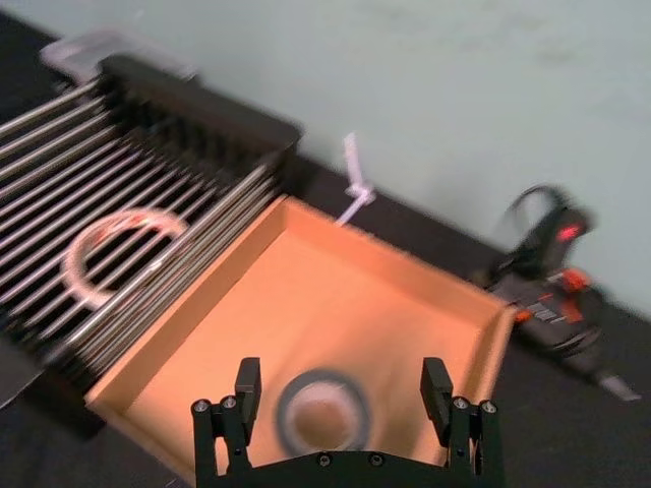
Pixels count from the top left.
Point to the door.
no door visible
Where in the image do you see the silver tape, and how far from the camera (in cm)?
<323, 412>, 26.6 centimetres
